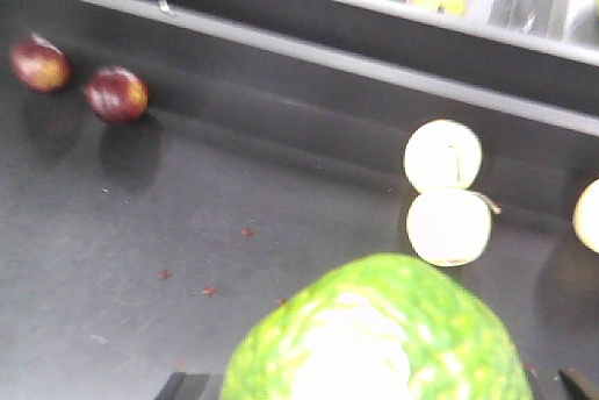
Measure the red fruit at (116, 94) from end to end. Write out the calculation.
Real span ≈ 6.5 cm
Opposite edges: (116, 66), (116, 122)
Span in pixels = 122 - 66 = 56 px
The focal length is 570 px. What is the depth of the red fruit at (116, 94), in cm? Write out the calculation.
Depth = focal length * real span / span in pixels = 570 * 6.5 / 56 = 66.2 cm
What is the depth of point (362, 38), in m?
0.775
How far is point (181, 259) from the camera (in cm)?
60.3
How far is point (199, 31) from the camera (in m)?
0.698
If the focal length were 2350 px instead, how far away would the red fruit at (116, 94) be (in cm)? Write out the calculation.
Depth = focal length * real span / span in pixels = 2350 * 6.5 / 56 = 272.8 cm
